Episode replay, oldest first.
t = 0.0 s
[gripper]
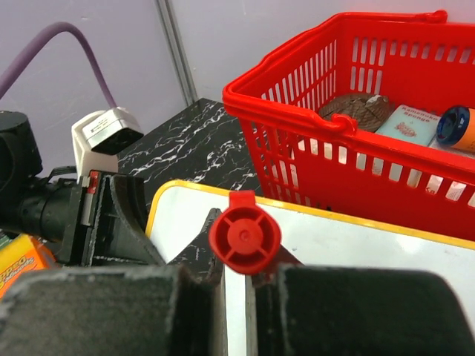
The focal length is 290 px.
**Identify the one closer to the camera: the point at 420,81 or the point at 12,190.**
point at 12,190

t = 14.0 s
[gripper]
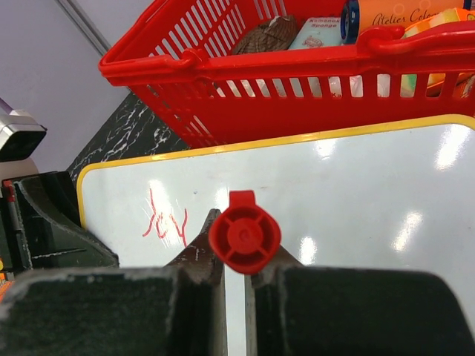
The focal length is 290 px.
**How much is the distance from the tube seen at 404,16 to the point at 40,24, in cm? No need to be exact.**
72

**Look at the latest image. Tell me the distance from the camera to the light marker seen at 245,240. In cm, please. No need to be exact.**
6

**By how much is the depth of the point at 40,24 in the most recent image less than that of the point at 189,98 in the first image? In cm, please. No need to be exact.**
21

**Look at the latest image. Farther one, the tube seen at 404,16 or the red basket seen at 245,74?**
tube

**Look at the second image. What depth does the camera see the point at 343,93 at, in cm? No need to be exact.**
22

